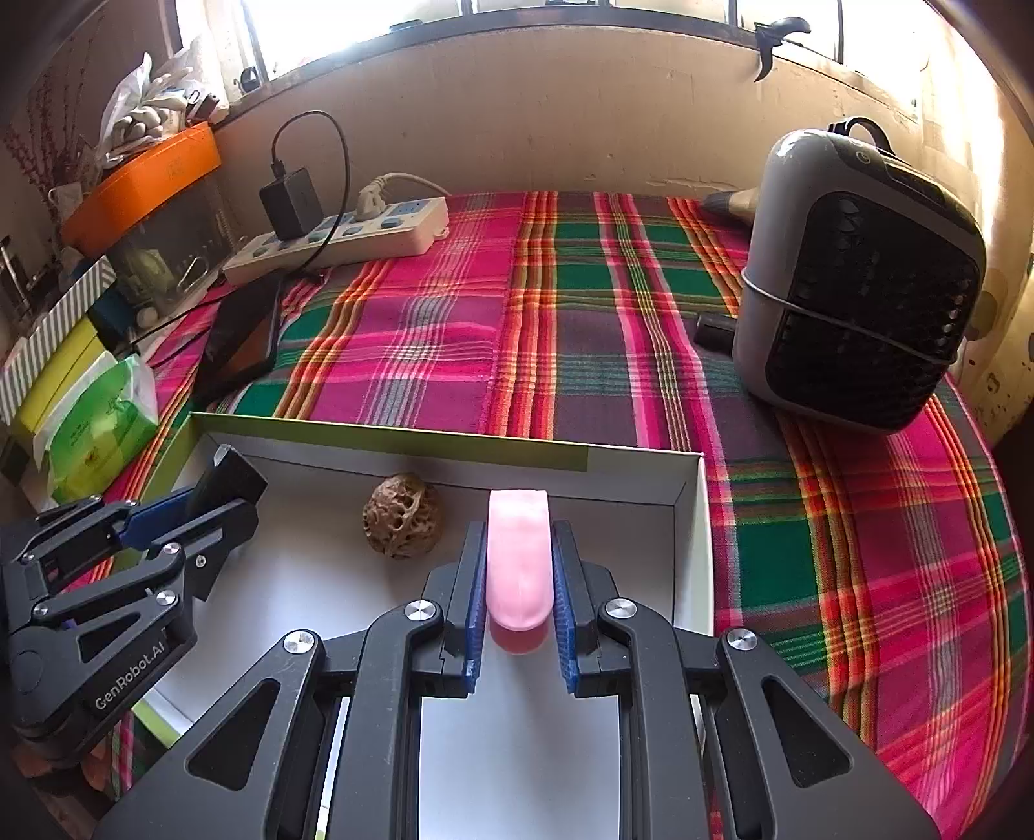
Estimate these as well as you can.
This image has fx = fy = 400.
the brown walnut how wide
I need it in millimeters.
28
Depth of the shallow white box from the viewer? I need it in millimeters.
113
